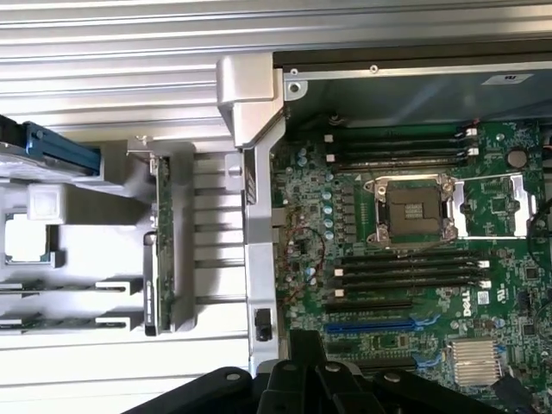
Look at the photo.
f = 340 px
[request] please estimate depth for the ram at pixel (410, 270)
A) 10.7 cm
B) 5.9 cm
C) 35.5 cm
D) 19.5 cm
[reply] C
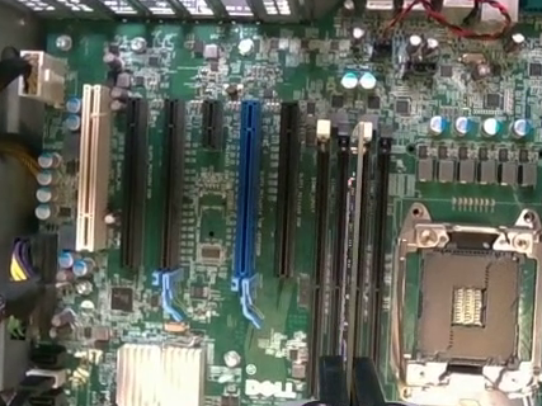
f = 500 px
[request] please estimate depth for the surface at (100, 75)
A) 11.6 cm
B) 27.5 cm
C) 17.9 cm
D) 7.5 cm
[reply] B
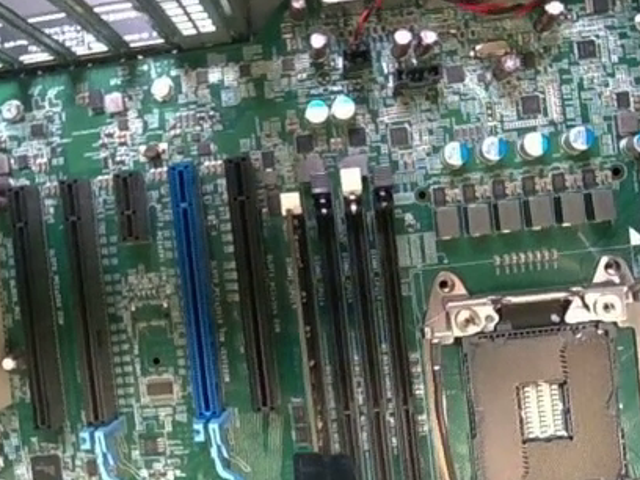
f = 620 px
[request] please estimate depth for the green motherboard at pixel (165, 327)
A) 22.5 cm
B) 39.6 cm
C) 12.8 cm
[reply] A
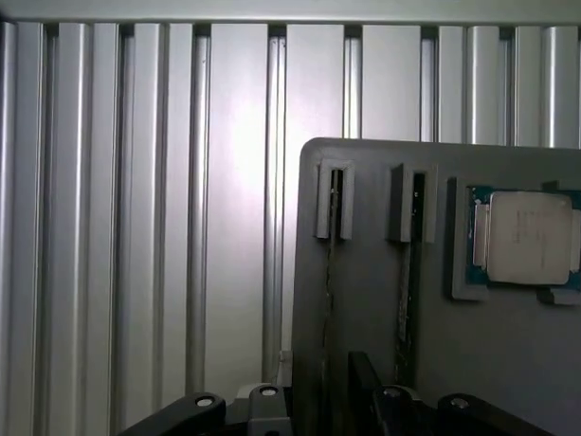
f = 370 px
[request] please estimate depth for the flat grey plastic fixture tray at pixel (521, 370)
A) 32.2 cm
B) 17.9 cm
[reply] B
